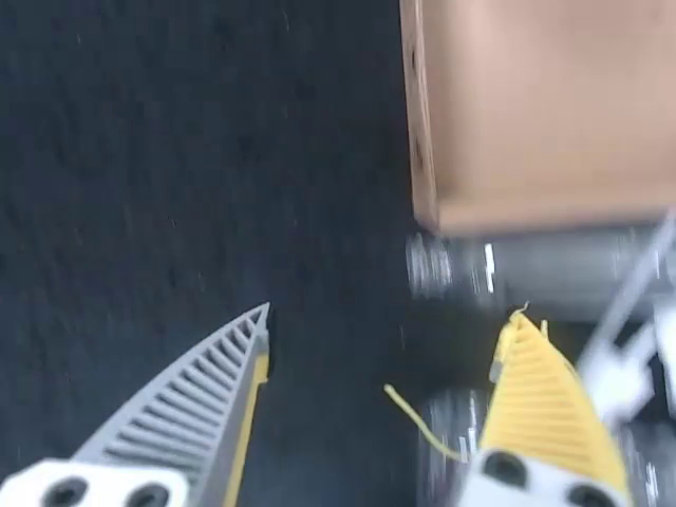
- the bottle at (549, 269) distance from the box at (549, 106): 69 mm.
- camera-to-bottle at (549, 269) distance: 208 mm.
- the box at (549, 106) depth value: 203 mm.
